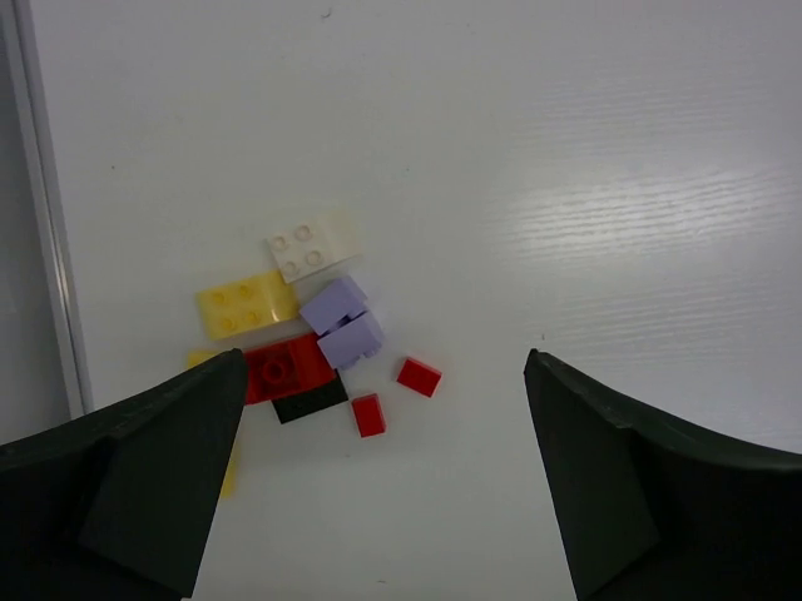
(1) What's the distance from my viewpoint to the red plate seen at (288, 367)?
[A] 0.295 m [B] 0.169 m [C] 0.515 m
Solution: [A] 0.295 m
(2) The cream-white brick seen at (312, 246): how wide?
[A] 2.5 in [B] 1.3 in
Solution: [B] 1.3 in
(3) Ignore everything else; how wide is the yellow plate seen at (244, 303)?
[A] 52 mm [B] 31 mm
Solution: [B] 31 mm
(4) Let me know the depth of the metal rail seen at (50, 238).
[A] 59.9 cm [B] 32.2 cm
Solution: [B] 32.2 cm
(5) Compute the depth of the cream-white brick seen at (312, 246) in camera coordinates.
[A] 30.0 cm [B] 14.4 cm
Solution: [A] 30.0 cm
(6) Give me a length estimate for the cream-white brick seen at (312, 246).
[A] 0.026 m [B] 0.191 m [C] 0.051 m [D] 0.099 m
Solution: [C] 0.051 m
